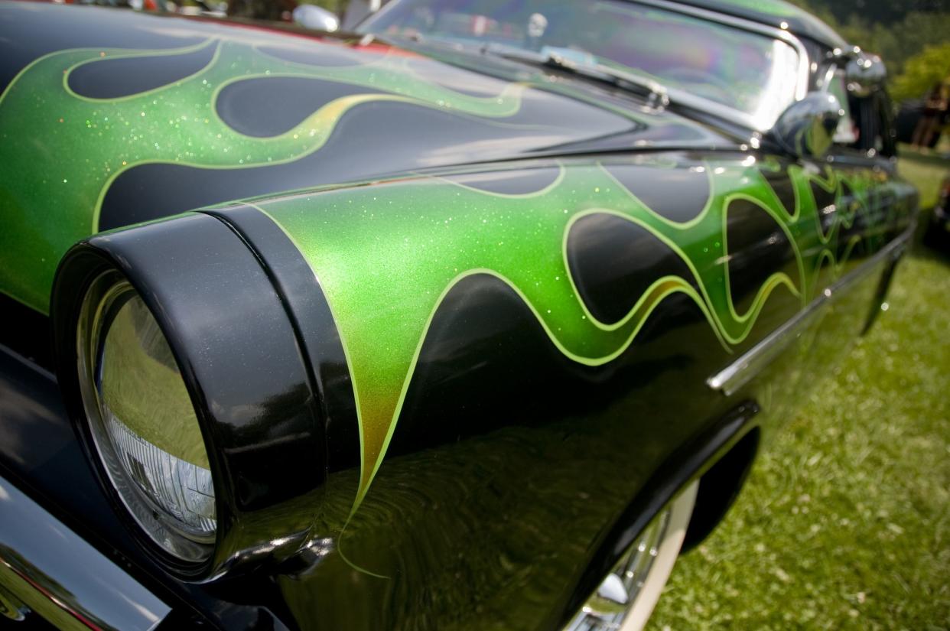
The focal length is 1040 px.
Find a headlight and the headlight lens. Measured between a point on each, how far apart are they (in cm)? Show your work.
Headlight: at (201, 387), depth ≈ 60.3 cm
Headlight lens: at (144, 420), depth ≈ 67.0 cm
Gap in the image plane ≈ 6.1 cm
Depth gap = 67.0 − 60.3 = 6.7 cm
Distance = √(gap in the image plane² + depth gap²) = √(6.1² + 6.7²) = 9.1 cm
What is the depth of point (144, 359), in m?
0.661
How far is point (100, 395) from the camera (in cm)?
69.2
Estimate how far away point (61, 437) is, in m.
0.745
